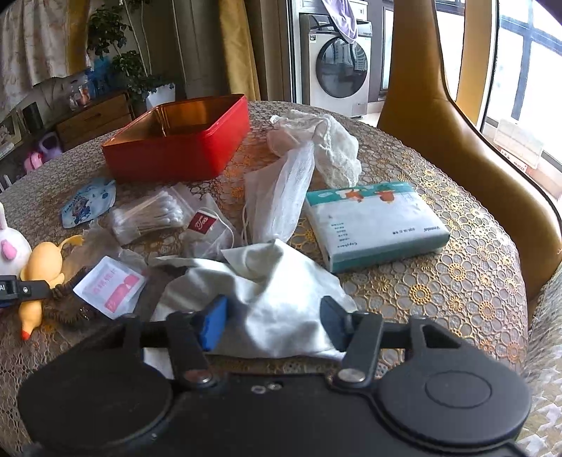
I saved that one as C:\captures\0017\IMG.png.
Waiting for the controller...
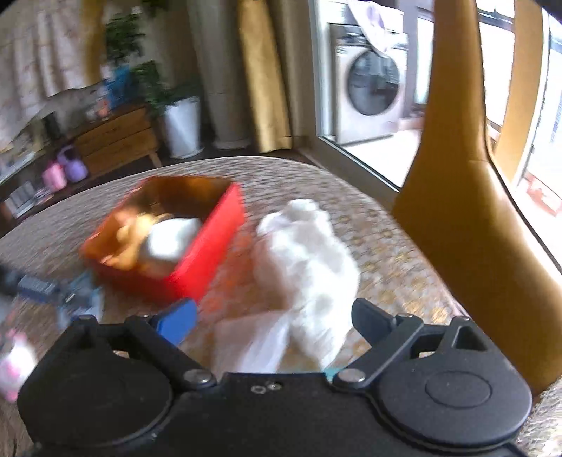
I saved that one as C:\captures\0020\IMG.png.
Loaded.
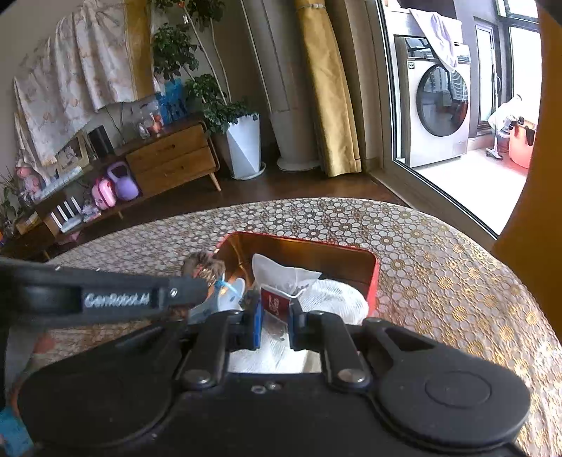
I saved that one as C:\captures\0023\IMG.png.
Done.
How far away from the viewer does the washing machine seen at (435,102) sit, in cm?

Around 115.6 centimeters

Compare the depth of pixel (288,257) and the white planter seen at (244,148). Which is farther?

The white planter seen at (244,148)

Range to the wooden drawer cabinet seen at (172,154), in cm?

Around 137.4 centimeters

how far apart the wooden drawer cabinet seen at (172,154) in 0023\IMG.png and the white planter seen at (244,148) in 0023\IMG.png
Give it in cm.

Around 43.3 centimeters

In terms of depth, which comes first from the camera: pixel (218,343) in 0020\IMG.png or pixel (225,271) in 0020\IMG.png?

Pixel (218,343) in 0020\IMG.png

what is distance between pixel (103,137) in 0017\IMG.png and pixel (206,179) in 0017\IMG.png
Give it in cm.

Around 44.7 centimeters

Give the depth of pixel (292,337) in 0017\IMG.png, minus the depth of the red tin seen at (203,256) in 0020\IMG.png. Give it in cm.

-13.2 centimeters

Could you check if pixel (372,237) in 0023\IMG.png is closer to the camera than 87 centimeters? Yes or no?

Yes

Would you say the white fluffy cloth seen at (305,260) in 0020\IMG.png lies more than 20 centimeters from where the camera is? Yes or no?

Yes

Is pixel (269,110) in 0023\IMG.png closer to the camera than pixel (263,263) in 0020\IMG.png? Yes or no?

No

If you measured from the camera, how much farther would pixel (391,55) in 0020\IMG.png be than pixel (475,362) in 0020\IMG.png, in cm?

Around 120.0 centimeters

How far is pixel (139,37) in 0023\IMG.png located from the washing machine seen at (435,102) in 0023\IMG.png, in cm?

Around 180.6 centimeters

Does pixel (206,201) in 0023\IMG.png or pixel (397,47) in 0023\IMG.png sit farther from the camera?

Pixel (206,201) in 0023\IMG.png

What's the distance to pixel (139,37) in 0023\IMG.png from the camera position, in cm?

Around 106.1 centimeters

